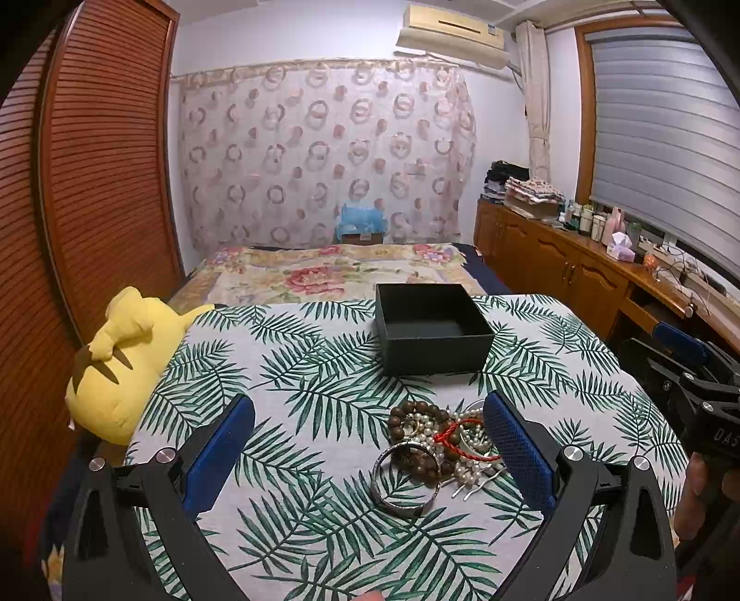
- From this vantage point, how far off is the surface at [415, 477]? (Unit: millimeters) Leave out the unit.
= 220
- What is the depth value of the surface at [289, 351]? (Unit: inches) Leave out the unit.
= 14.2
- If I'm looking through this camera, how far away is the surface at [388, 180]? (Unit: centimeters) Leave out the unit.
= 200.5
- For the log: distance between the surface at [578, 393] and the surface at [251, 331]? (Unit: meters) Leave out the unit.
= 0.469
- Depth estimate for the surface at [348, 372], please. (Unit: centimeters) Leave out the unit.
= 33.4
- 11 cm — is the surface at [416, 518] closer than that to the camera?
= no
